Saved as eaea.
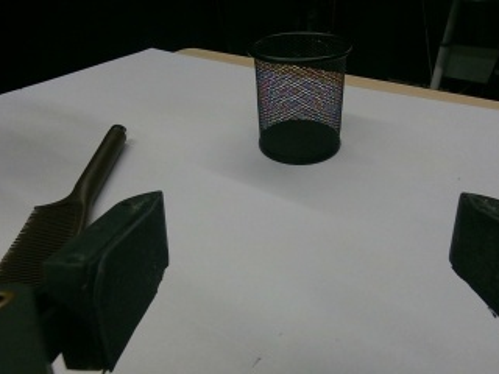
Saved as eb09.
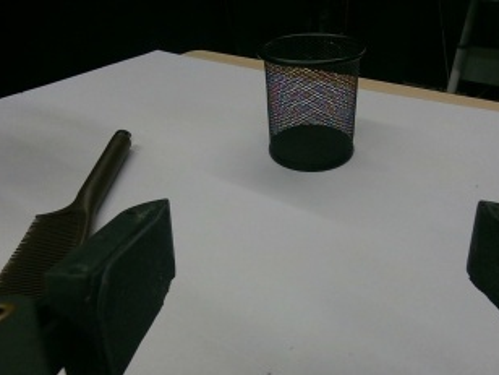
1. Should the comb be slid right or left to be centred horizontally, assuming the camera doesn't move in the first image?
right
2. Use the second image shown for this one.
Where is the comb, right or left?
left
